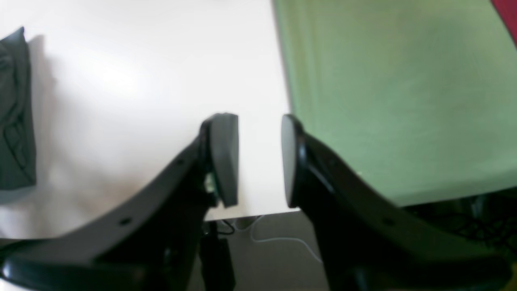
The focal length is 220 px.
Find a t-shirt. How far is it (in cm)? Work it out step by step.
Location: (14, 112)
Opposite edges: (18, 29), (18, 198)
Apparent size = 198 - 29 = 169 px
True size ≈ 20.7 cm
Distance = focal length · true size / apparent size = 220 · 20.7 / 169 = 26.9 cm
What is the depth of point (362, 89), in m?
0.201
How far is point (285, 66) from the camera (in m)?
0.214
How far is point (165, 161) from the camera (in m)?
0.227
